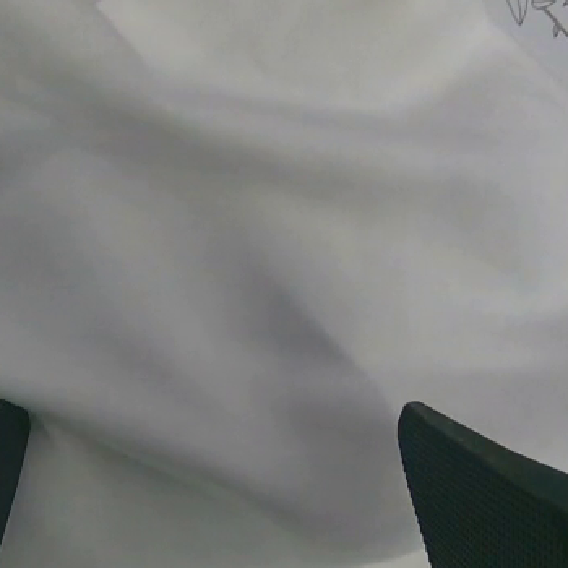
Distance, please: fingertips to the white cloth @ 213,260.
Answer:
4 centimeters.
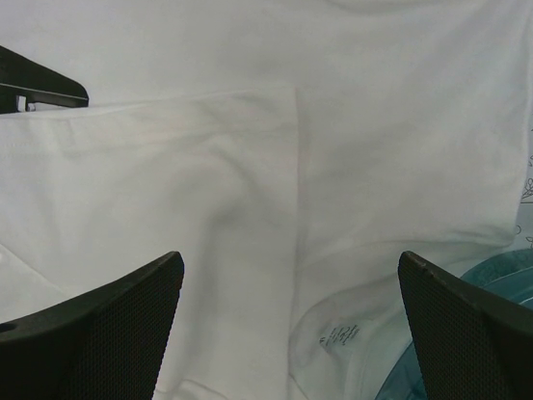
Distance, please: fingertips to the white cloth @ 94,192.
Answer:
14 centimeters.
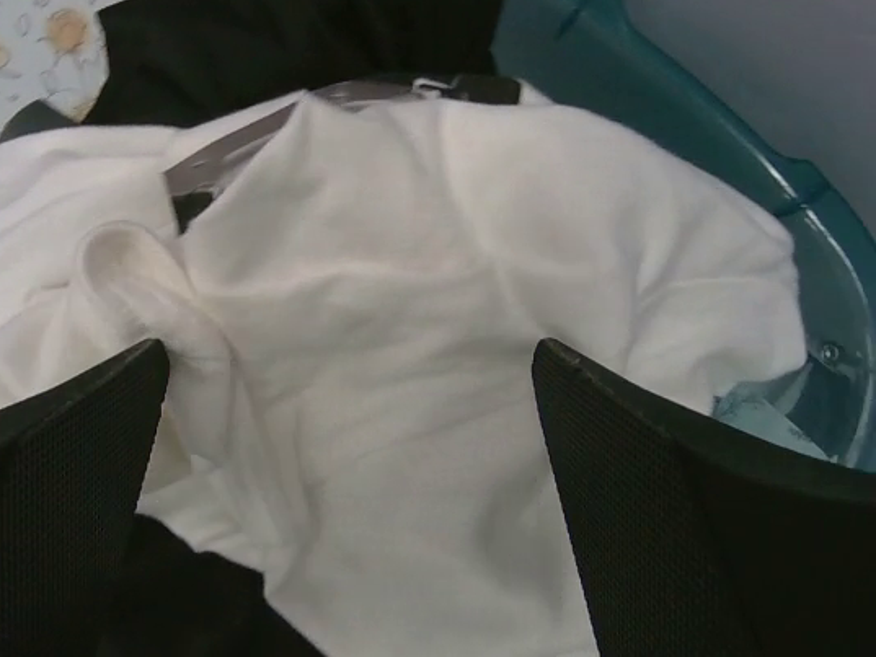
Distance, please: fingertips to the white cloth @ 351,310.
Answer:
1 centimeter.
